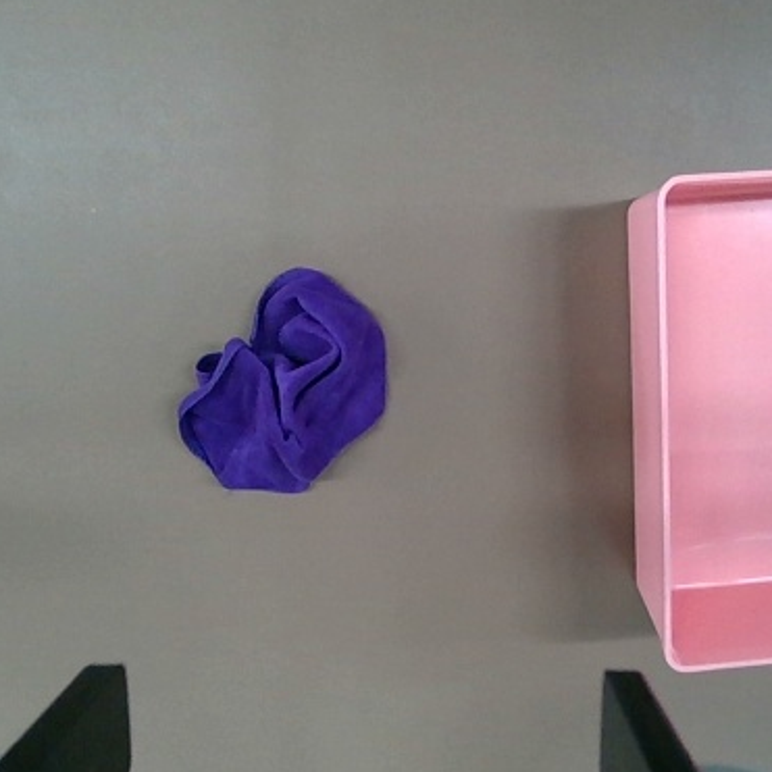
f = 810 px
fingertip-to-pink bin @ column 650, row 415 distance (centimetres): 41
